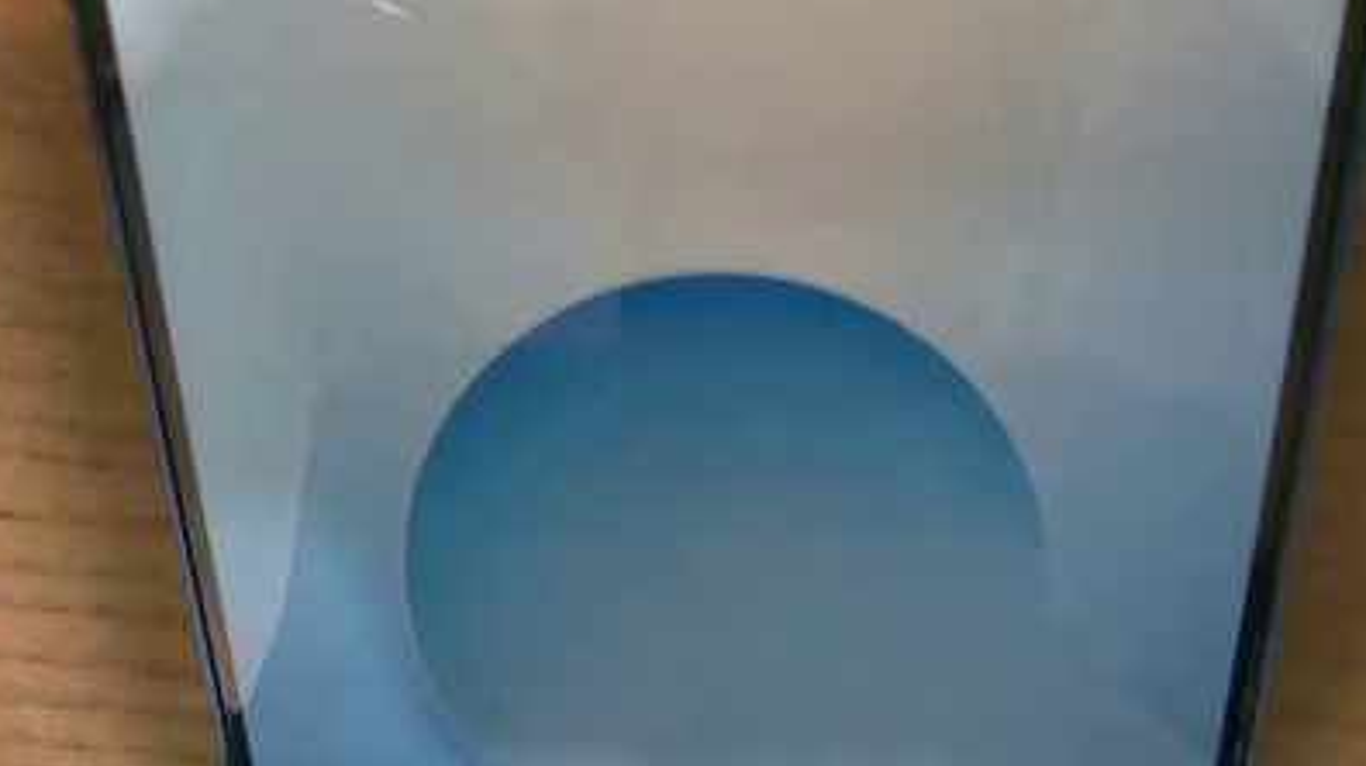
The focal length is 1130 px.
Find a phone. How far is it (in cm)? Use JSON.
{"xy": [726, 232], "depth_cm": 6.8}
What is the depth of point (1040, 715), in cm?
7.9
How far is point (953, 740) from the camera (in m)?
0.080
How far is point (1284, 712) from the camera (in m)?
0.090
